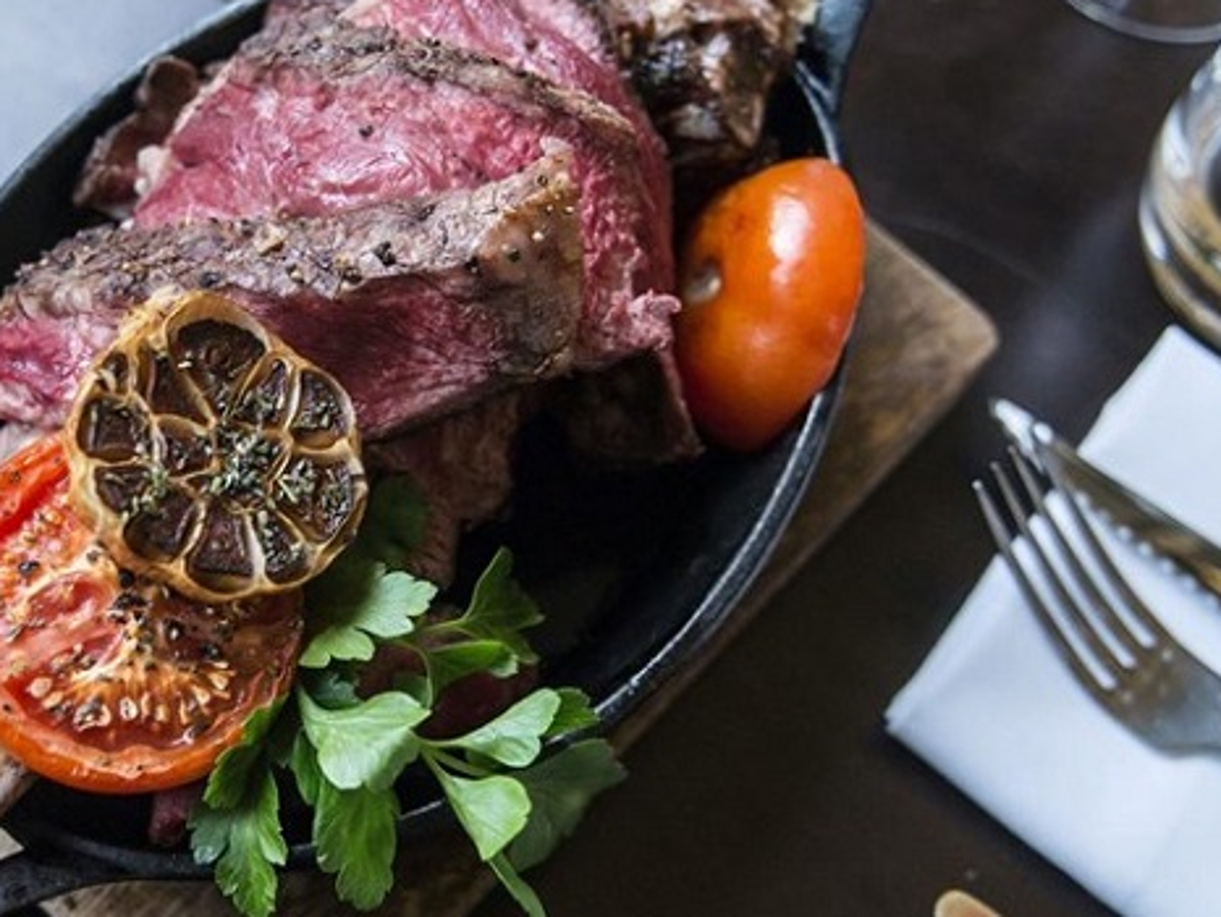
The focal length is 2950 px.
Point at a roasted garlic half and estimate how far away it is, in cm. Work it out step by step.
Pixel: (213, 451)
Edge pixels: (116, 336), (320, 569)
Span in pixels = sqrt((320 - 116)^2 + (569 - 336)^2) = 310 px
Actual span ≈ 6.2 cm
Depth = focal length * actual span / span in pixels = 2950 * 6.2 / 310 = 59.0 cm
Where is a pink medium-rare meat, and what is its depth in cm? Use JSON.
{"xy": [320, 299], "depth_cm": 61.7}
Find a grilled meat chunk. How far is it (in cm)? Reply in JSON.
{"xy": [713, 43], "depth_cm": 68.8}
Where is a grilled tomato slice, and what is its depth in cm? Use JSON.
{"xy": [95, 643], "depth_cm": 59.8}
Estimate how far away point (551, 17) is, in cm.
68.6
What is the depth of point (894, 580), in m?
0.733
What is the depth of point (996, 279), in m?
0.769
